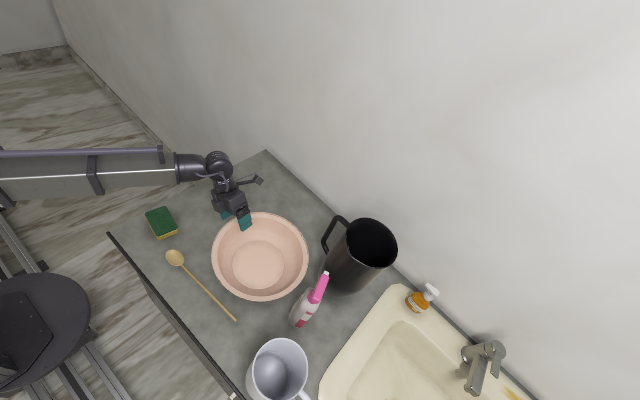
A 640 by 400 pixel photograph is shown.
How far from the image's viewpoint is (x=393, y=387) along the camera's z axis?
38.36 inches

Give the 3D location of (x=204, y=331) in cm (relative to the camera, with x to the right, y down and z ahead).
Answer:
(-31.5, 35.8, 79.9)

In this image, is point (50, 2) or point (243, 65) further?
point (50, 2)

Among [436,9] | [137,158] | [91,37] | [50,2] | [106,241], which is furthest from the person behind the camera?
[50,2]

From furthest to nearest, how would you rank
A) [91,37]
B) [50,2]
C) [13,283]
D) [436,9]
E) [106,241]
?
[50,2] → [91,37] → [106,241] → [13,283] → [436,9]

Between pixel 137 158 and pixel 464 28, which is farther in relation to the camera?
pixel 137 158

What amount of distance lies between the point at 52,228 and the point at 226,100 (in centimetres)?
123.2

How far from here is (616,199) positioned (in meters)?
0.572

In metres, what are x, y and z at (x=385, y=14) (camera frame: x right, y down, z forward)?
(0.151, -0.428, 0.676)

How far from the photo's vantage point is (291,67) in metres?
0.938

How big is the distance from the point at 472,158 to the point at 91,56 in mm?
2578

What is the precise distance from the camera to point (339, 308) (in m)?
0.946

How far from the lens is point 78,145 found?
190.7cm

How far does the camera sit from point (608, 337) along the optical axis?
71.5 centimetres

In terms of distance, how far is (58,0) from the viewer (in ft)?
6.394

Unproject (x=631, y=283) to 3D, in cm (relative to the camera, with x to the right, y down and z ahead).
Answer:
(66.6, 17.8, 62.7)

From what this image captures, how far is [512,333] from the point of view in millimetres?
897

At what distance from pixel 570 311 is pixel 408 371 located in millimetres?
529

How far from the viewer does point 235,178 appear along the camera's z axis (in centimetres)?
112.1

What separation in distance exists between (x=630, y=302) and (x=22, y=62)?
344.9 centimetres

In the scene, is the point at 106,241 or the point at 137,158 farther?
the point at 106,241

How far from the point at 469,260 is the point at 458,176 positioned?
0.275 meters

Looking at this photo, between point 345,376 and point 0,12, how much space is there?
2.941m
